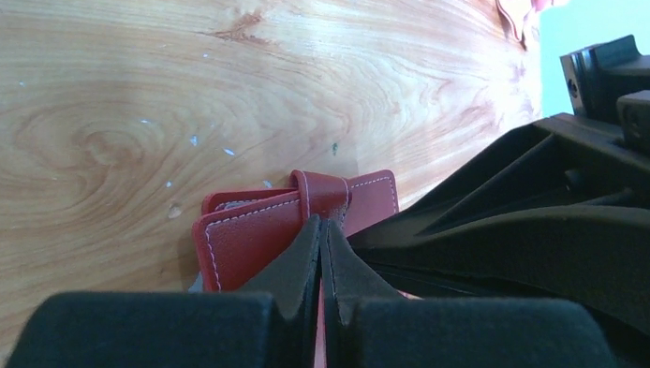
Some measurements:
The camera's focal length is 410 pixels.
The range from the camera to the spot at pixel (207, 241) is 11.9 centimetres.
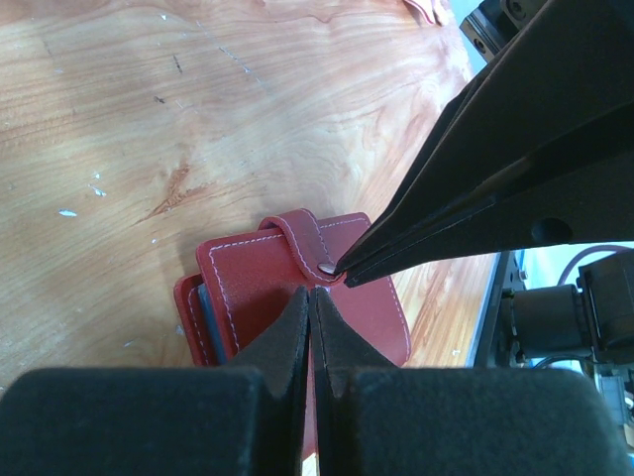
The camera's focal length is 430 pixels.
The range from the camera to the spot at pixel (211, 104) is 16.0 centimetres.
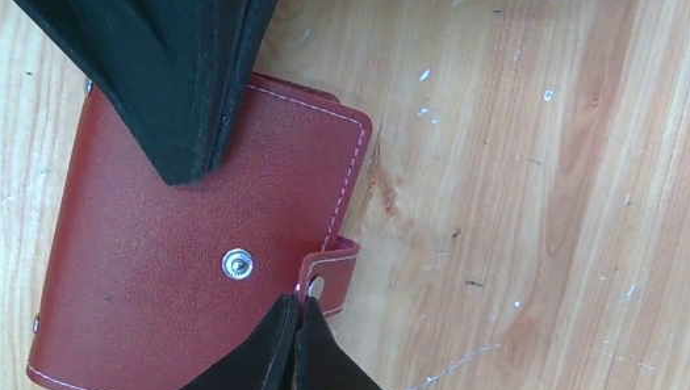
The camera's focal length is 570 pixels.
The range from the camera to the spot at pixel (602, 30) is 18.3 centimetres.
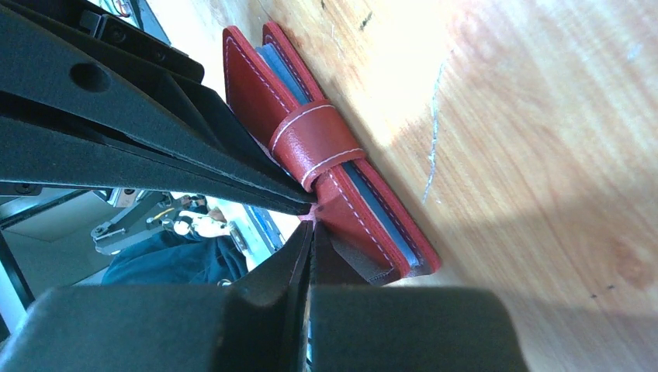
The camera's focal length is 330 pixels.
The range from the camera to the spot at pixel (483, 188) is 7.5 centimetres.
